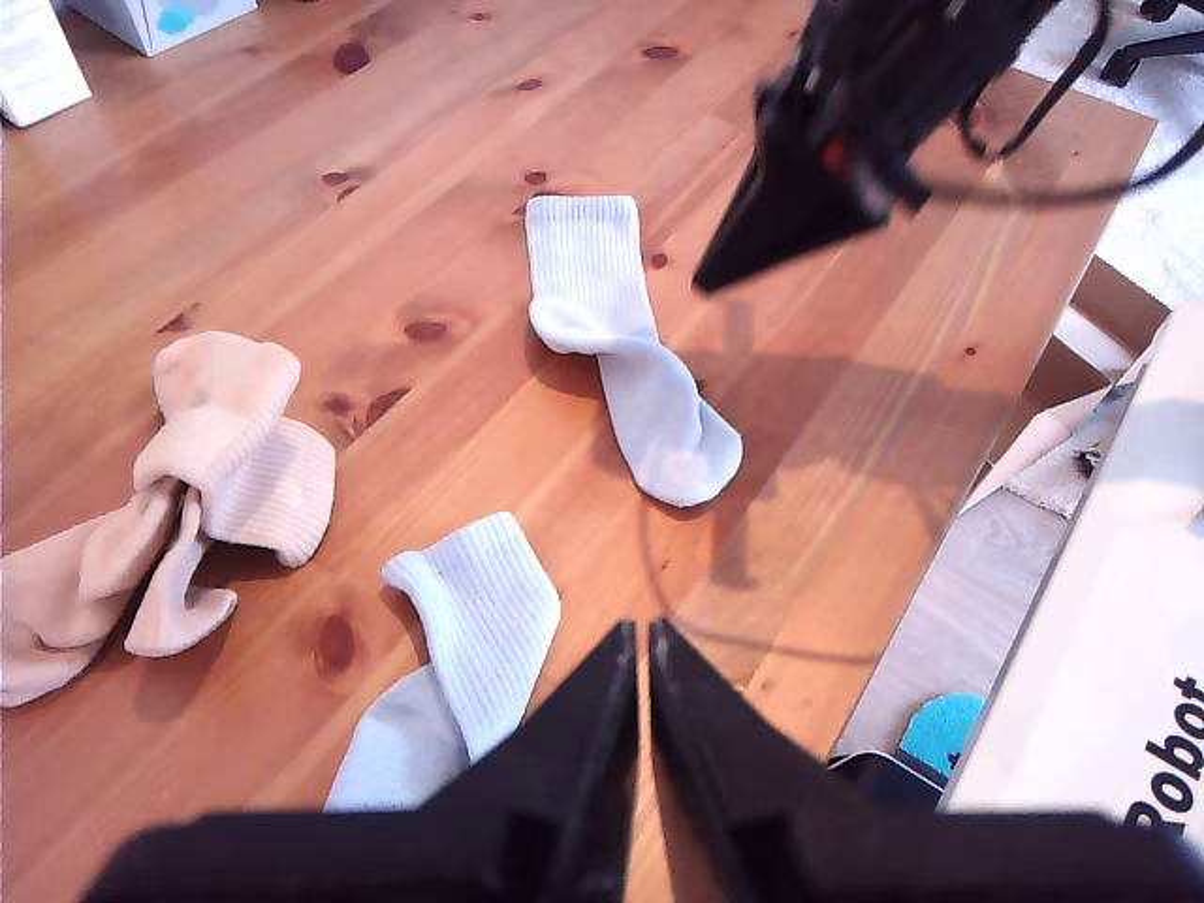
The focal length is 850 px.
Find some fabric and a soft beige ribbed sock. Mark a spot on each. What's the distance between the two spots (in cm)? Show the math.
Fabric: at (591, 309), depth: about 48.0 cm
Soft beige ribbed sock: at (232, 471), depth: about 34.2 cm
Offset across the image: about 16.6 cm
Depth offset = 48.0 - 34.2 = 13.8 cm
Distance = sqrt(offset across the image^2 + depth offset^2) = sqrt(16.6^2 + 13.8^2) = 21.6 cm
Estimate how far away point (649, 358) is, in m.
0.422
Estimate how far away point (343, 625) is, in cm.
37.7
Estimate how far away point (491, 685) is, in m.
0.347
